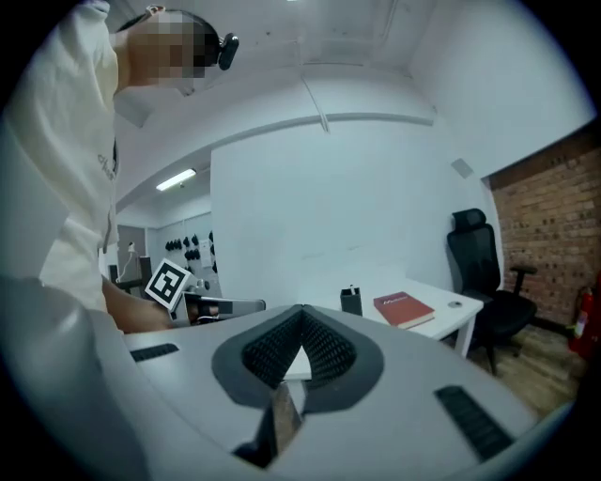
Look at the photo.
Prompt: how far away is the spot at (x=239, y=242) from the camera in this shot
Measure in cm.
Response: Its depth is about 95.0 centimeters.

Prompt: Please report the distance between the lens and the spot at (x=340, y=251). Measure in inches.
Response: Its depth is about 35.6 inches.

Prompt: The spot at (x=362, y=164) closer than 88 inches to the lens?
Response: Yes

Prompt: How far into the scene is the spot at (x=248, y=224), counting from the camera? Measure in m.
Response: Close to 0.952 meters.

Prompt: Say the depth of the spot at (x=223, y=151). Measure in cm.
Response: Close to 100.1 centimeters.

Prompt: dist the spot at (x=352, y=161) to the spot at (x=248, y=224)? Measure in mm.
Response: I get 880 millimeters.

